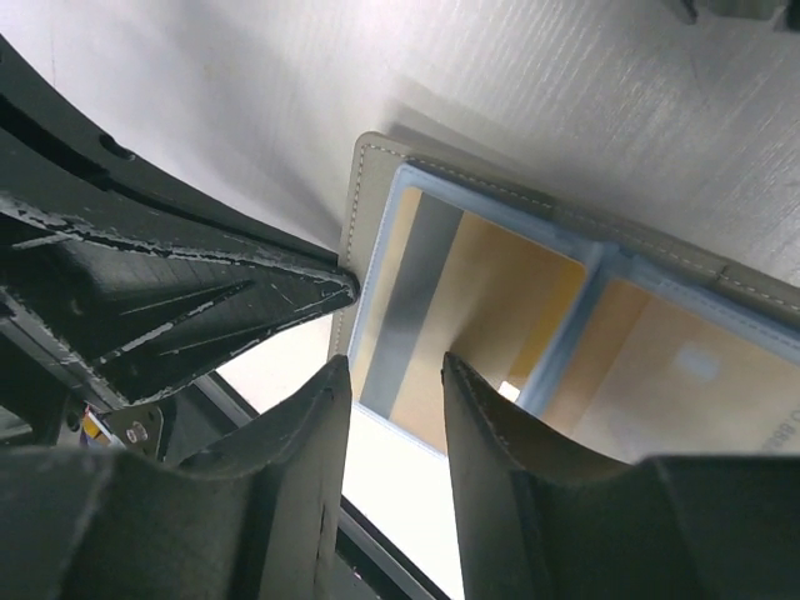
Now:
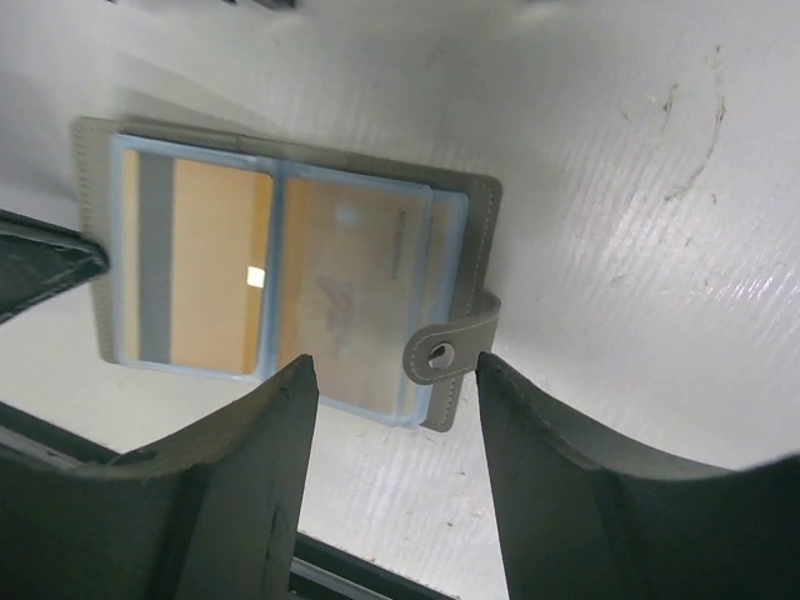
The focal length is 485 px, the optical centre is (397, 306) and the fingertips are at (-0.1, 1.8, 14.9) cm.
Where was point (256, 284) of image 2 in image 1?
[508, 397]
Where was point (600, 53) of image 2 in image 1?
out of view
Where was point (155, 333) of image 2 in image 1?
[383, 386]
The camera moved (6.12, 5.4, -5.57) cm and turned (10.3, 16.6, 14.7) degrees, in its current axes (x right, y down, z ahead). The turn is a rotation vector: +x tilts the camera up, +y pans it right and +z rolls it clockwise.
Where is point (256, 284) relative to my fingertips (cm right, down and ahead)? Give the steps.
In image 1: (508, 397)
Lens distortion: small
With the camera's turn undone = (508, 397) rotated by (-10.3, -16.6, -14.7) degrees = (400, 472)
Disparity in y = 472 − 284 = 188 px
Pixels from centre = 472 − 306 = 166 px
Depth = (focal length × move down − pixels from centre × move ahead) ÷ disparity = (485 × 5.4 − 166 × (-5.57)) ÷ 188 = (2619 − (-924.62)) ÷ 188 = 3543.62 ÷ 188 = 18.8 cm
Right of the camera = (x − centre x) × depth ÷ focal length = (256 − 397) × 18.8 ÷ 485 = -5.5 cm
Down from the camera = (y − centre y) × depth ÷ focal length = (284 − 306) × 18.8 ÷ 485 = -0.9 cm
Offset = (right, down, depth) − fingertips = (-5.5, -0.9, 18.8) − (-0.1, 1.8, 14.9) = (-5.4, -2.7, 3.9) cm
Between the fingers? no
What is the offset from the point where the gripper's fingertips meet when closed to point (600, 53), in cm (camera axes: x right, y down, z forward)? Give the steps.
In image 1: out of view, so can't triangulate
Depth ≈ 16.6 cm
Right of the camera ≈ 7.1 cm
Down from the camera ≈ -8.8 cm
Offset = (right, down, depth) − fingertips = (7.1, -8.8, 16.6) − (-0.1, 1.8, 14.9) = (7.2, -10.6, 1.7) cm
Between the fingers? no
